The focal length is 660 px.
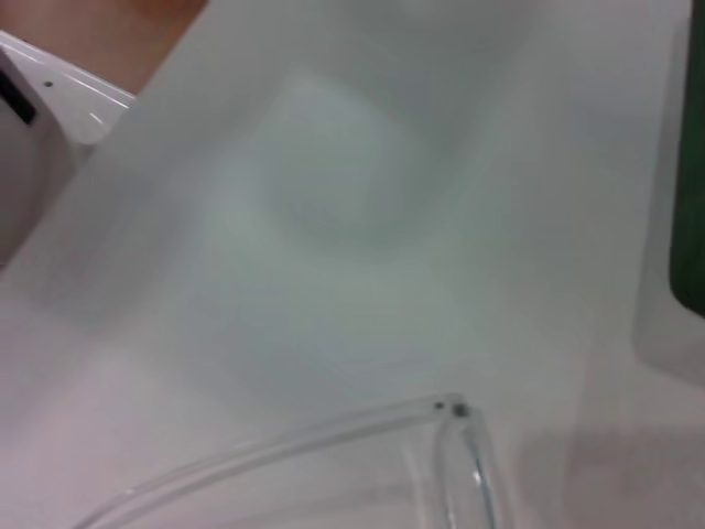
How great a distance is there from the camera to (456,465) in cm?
24.9

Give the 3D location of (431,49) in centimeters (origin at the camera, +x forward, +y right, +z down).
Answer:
(29.3, 3.1, -9.5)

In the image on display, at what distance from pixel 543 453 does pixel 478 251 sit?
8.1cm

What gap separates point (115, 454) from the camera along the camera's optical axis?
0.239 m

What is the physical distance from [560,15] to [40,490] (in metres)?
0.285

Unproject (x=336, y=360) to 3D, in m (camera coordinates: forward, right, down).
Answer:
(0.255, -0.009, 0.036)

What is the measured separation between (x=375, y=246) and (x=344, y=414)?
67mm

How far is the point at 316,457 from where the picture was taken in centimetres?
24.5

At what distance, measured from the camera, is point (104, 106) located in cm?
77.3

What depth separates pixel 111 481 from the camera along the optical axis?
0.237 metres

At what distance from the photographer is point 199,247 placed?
10.29 inches

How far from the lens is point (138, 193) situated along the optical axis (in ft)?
0.868

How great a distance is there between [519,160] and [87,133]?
61.5 centimetres

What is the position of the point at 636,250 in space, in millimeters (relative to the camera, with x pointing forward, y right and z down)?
(278, 114, -6)

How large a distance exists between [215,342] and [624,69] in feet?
0.696

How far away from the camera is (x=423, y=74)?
0.290 meters

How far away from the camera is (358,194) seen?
27.3cm

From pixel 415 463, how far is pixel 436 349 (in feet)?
0.141
